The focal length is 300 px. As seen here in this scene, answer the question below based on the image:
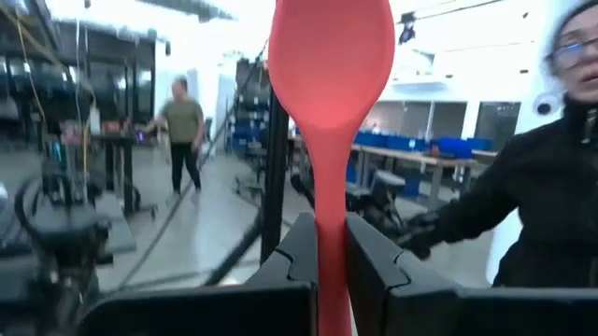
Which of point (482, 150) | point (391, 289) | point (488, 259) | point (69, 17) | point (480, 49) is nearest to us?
point (391, 289)

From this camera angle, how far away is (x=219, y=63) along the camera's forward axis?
16.350 feet

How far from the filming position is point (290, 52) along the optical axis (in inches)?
3.65

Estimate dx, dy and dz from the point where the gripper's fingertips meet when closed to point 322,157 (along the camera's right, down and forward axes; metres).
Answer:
(-0.004, -0.023, -0.016)

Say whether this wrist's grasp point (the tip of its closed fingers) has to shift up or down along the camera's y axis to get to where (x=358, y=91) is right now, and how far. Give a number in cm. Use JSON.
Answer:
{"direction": "up", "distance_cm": 4.3}

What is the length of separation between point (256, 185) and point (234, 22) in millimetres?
2670

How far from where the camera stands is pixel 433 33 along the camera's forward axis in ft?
16.350

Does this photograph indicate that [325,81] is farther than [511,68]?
No

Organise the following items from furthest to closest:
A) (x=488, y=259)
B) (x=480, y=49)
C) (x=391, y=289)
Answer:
(x=480, y=49) → (x=488, y=259) → (x=391, y=289)

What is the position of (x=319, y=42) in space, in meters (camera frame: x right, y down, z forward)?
(0.005, -0.039, 0.091)

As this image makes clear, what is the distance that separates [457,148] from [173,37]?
14.324 ft

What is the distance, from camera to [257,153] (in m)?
5.518

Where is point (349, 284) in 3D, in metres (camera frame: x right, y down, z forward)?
(0.015, 0.035, 0.093)

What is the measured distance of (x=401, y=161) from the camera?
4141mm

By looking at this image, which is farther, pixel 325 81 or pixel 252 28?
pixel 252 28

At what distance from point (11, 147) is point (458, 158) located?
598.9 cm

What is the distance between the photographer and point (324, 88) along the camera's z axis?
0.301 ft

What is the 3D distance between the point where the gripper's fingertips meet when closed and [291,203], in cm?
437.4

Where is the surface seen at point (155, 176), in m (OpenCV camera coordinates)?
(-2.411, 0.096, 4.977)

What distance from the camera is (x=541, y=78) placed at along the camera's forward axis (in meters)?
2.651

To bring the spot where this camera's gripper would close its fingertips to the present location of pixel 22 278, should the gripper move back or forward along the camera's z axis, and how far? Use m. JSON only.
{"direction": "forward", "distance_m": 0.190}

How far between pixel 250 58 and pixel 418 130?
305.9 cm

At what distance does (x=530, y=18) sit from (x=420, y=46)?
4.991 feet

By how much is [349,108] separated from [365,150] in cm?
418.2

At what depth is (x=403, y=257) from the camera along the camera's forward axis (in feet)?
0.235

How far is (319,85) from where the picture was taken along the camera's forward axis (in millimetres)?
92

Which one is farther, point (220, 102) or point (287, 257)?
point (220, 102)
